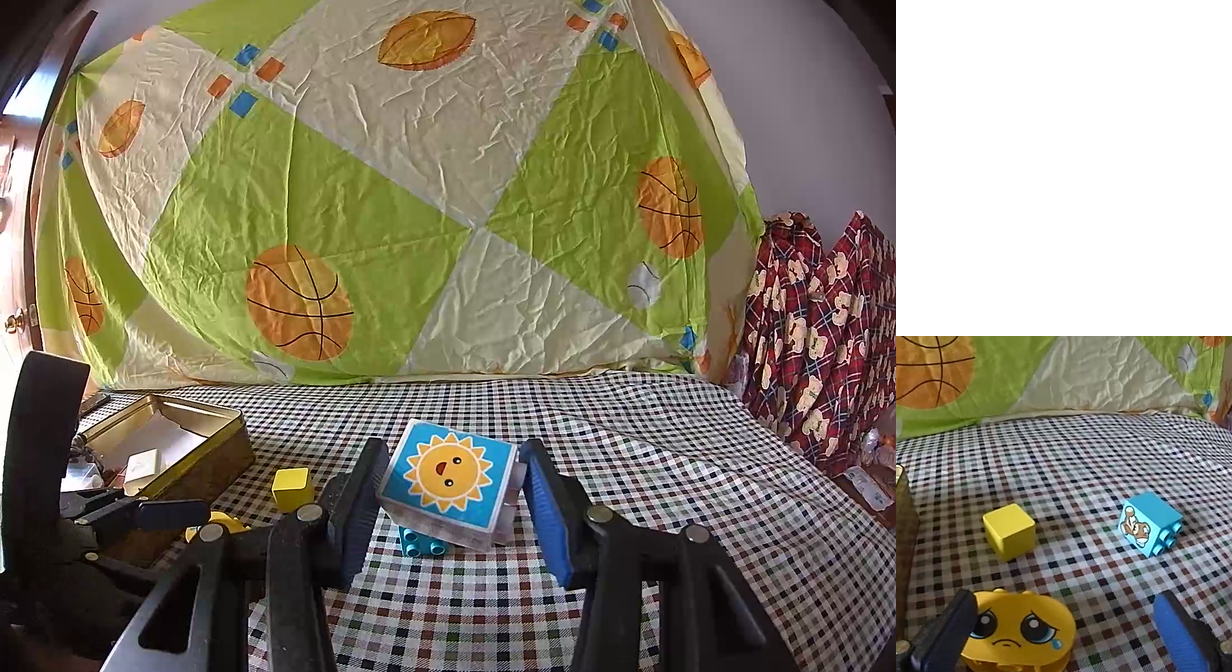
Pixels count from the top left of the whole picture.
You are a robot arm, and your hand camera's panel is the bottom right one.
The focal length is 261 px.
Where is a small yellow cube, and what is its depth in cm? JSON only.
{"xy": [1009, 530], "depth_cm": 17.3}
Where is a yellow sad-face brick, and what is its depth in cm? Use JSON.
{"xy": [1019, 636], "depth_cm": 10.9}
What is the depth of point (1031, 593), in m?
0.126
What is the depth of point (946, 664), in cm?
7.2
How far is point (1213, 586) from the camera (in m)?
0.178
